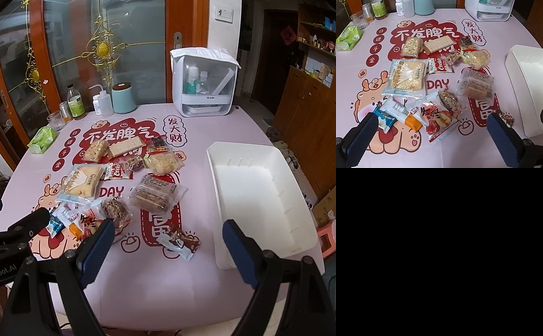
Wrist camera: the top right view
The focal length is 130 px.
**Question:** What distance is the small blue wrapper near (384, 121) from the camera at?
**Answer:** Close to 30.7 centimeters.

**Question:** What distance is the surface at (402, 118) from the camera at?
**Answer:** Close to 31.7 centimeters.

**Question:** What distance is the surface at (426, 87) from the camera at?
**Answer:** Close to 39.3 centimeters.

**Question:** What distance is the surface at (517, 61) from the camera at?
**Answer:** Close to 35.4 centimeters.

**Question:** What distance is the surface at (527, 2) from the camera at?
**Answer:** Close to 191.7 centimeters.

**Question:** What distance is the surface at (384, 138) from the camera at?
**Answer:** Close to 30.3 centimeters.

